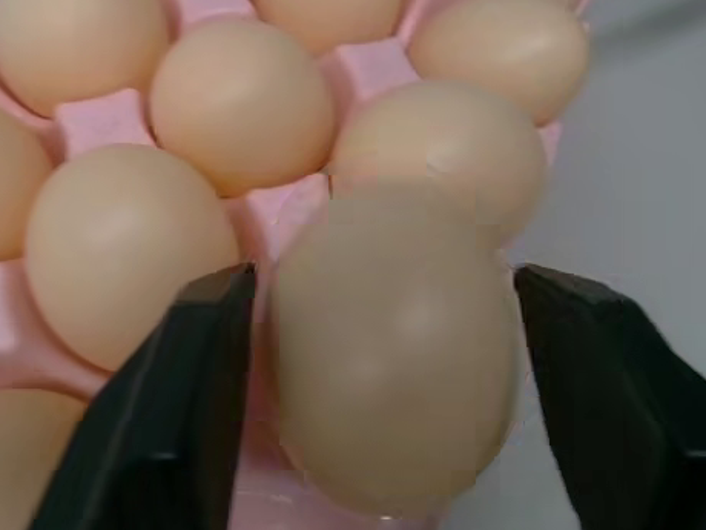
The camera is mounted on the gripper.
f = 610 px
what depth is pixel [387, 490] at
About 3.4 inches.

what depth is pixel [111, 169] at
About 4.0 inches.

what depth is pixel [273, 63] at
About 4.6 inches.

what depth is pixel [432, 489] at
About 3.4 inches.

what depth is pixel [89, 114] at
About 4.8 inches.

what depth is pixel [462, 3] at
About 5.8 inches.

